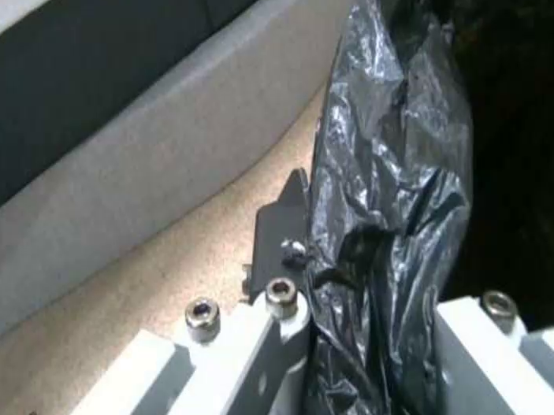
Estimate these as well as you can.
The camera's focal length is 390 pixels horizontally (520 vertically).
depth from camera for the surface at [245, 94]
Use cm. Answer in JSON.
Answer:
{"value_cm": 59.6}
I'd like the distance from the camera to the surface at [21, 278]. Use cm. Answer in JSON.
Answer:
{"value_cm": 51.7}
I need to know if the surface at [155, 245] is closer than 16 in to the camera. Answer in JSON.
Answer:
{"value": false}
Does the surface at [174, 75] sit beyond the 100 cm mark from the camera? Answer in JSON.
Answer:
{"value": false}
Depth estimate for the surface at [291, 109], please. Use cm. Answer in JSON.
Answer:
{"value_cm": 68.4}
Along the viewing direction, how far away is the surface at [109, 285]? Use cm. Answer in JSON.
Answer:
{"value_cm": 56.9}
